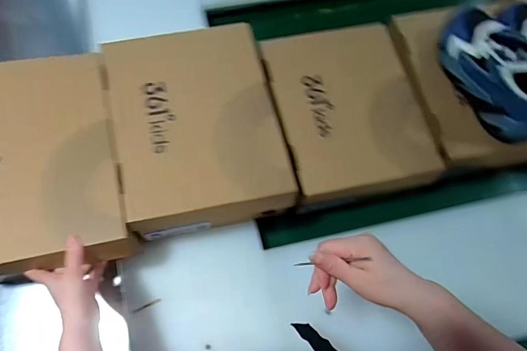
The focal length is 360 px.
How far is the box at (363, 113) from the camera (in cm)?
66.9
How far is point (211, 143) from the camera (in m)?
0.547
